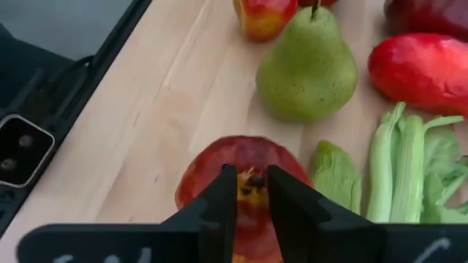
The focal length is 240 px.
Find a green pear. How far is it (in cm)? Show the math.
Pixel: (307, 66)
Edge pixels: (279, 118), (340, 29)
Apparent size = sqrt((340 - 279)**2 + (118 - 29)**2) = 108 px
Actual size ~ 7.5 cm
Depth = focal length * actual size / apparent size = 240 * 7.5 / 108 = 16.7 cm
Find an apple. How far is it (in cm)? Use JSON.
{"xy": [245, 182], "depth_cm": 10.2}
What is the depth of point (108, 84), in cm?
21.6
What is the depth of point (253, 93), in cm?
22.1
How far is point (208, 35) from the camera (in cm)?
24.7
